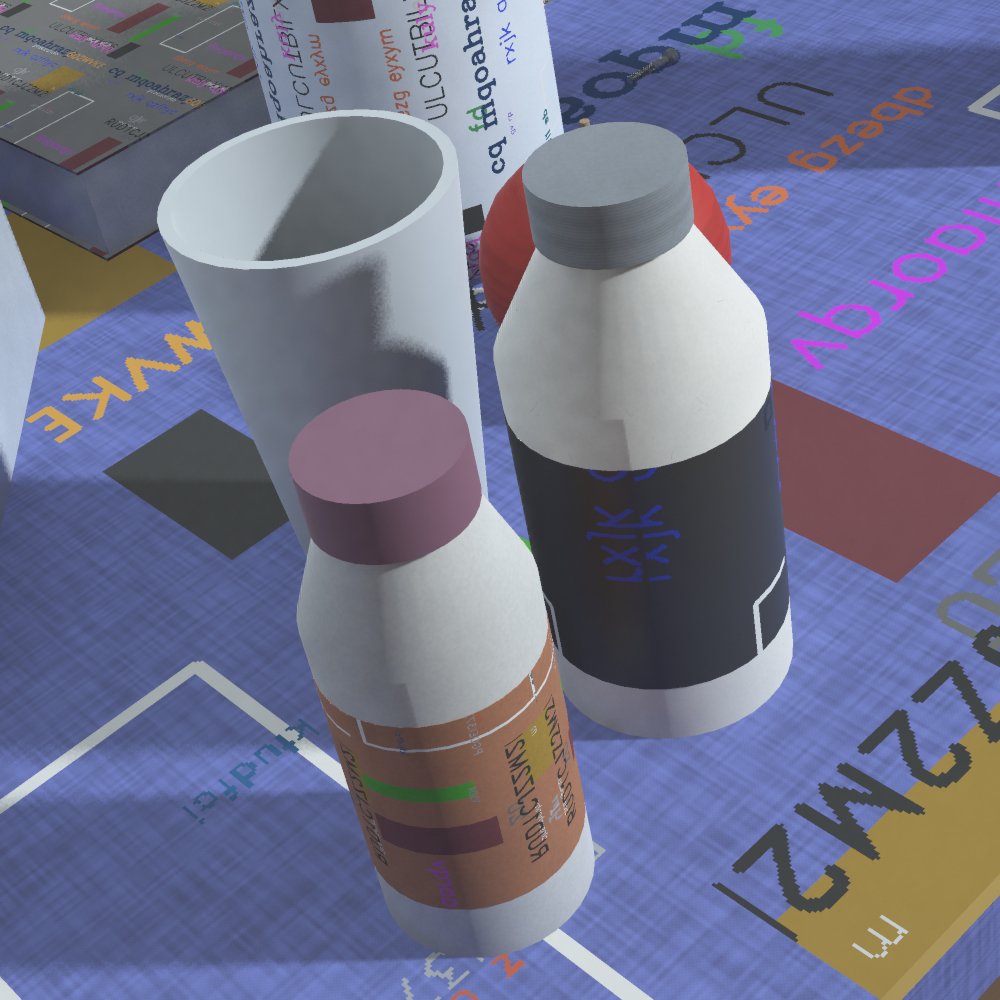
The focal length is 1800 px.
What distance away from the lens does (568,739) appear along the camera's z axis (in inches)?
13.17

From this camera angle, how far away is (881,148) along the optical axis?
0.55 metres

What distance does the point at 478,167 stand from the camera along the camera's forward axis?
50.3cm

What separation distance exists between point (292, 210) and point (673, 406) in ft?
0.42

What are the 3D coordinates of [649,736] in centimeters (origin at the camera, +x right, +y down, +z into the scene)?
(3.2, 5.0, 38.2)

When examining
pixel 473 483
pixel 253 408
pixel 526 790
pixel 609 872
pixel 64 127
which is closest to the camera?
pixel 473 483

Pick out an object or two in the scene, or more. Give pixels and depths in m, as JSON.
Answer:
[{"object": "bottle", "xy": [438, 678], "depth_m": 0.299}, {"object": "bolt", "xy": [666, 59], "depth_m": 0.614}]

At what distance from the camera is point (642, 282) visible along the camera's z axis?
0.32m

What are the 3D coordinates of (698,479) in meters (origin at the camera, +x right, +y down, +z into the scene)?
(0.037, -0.004, 0.339)

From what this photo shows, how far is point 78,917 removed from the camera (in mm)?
370

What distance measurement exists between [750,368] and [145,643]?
0.17 metres

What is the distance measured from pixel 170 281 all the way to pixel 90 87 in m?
0.09

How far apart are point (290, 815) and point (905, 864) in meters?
0.13

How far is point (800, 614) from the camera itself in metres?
0.40

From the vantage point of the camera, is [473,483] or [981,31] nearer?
[473,483]

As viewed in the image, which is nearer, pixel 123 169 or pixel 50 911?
pixel 50 911

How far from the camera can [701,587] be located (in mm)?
355

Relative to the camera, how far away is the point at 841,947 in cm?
33.5
